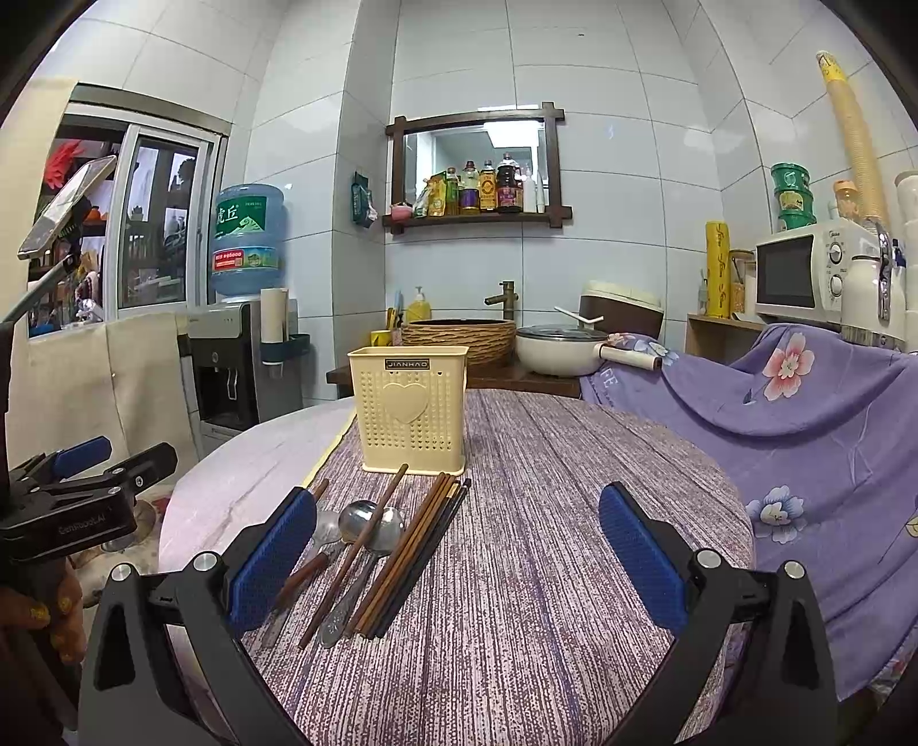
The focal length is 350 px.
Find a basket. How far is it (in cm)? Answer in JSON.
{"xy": [409, 392], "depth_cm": 41.1}
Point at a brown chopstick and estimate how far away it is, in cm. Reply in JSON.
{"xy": [326, 604], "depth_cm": 21.6}
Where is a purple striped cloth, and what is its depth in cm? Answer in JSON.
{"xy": [524, 636], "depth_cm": 19.3}
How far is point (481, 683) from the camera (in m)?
0.156
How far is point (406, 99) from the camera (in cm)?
123.9
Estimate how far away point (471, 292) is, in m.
1.400
